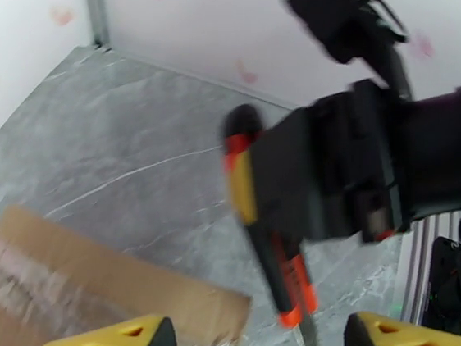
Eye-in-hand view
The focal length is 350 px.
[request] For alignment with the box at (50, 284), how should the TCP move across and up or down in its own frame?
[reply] You'd move 16.6 centimeters left and 9.9 centimeters down.
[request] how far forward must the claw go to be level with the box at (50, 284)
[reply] That'd be 8.9 centimeters.
